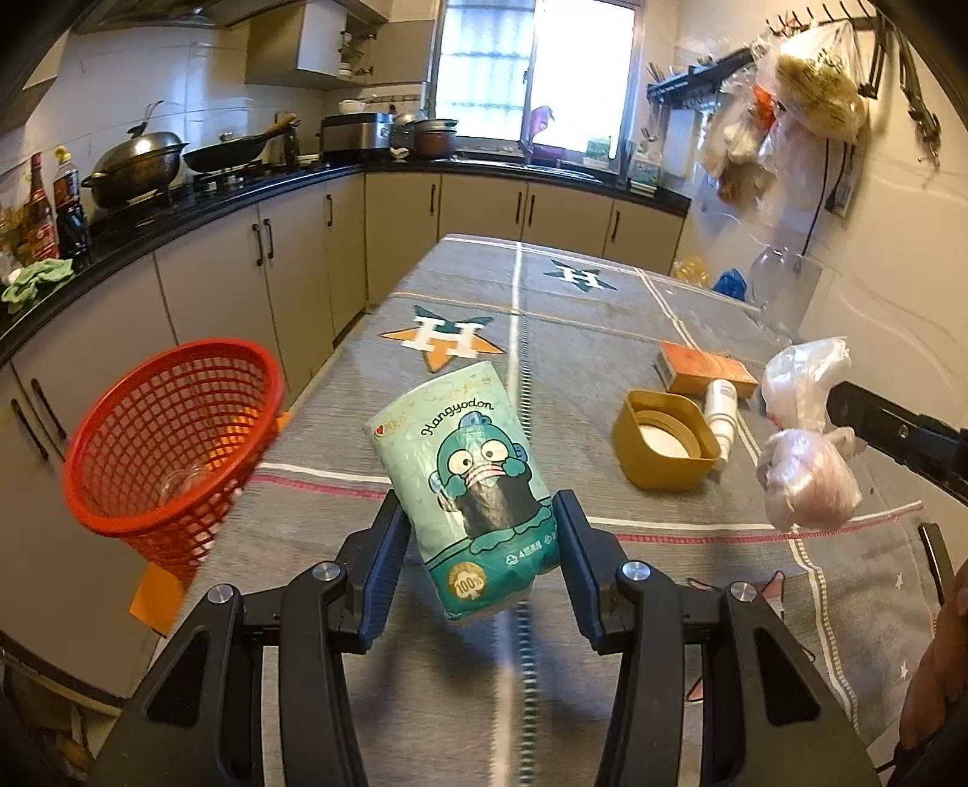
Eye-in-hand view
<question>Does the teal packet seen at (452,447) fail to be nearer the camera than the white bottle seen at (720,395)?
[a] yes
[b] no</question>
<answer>b</answer>
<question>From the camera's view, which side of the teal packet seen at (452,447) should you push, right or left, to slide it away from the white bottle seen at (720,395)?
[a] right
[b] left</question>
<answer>a</answer>
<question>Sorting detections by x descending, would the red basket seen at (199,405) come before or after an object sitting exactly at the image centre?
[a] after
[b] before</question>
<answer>a</answer>
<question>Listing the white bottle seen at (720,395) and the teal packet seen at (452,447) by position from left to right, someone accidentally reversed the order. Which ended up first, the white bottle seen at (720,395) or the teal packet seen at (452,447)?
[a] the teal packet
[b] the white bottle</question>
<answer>b</answer>
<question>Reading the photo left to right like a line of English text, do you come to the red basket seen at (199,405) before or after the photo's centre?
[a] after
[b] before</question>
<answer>b</answer>
